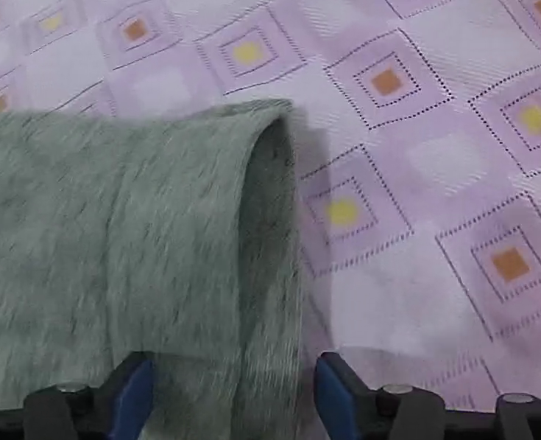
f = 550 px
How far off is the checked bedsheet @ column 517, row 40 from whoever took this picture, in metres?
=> It's roughly 0.205 metres from the lens.
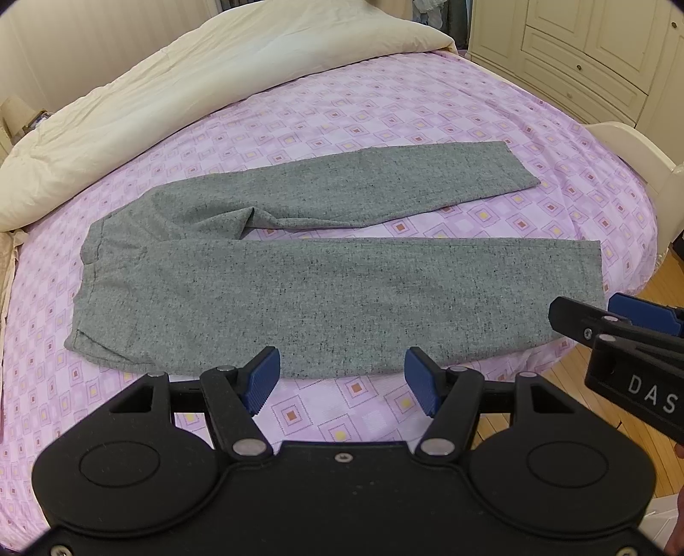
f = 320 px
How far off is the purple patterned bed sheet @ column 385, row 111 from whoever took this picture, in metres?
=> It's roughly 0.565 metres from the lens.
